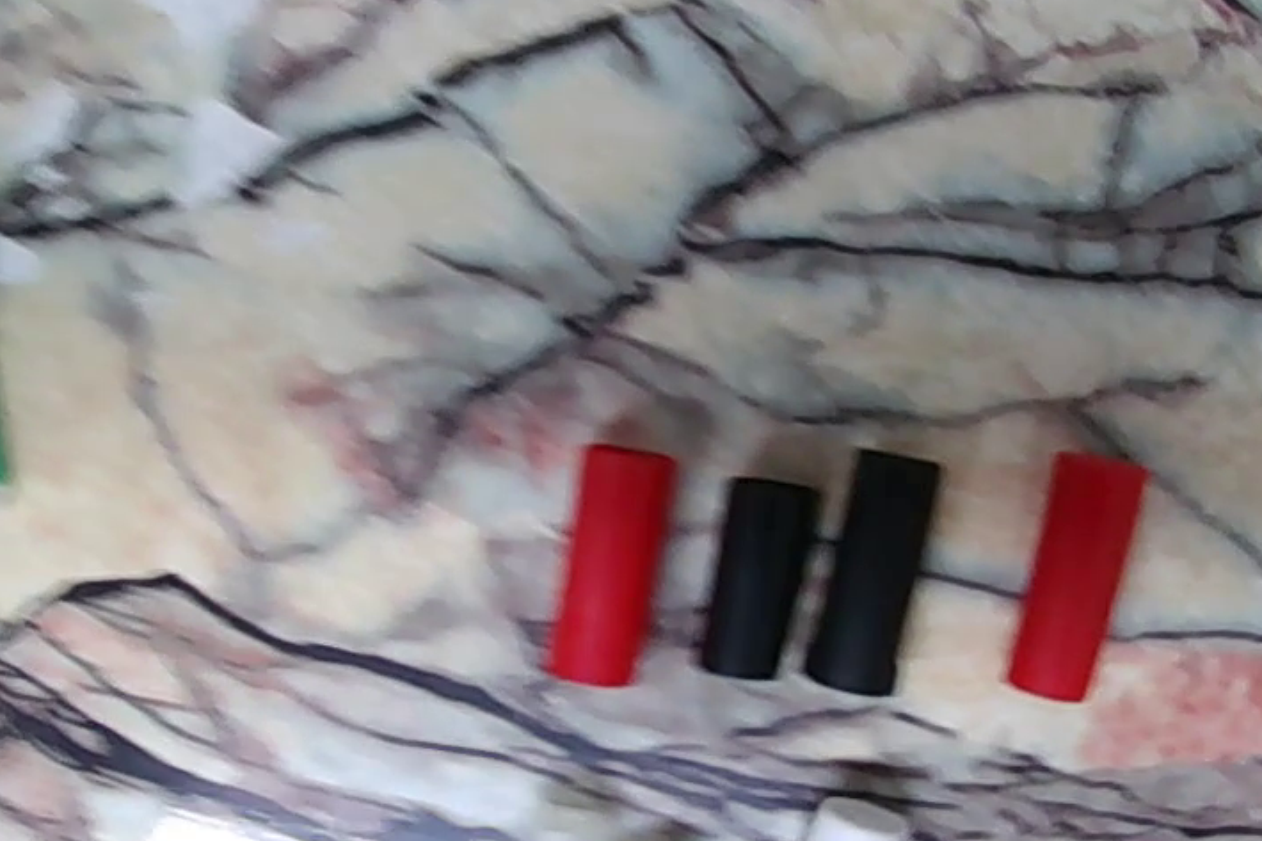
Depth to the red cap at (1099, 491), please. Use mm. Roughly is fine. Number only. 162
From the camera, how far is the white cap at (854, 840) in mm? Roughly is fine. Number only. 171
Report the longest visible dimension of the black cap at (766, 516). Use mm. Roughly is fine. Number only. 31
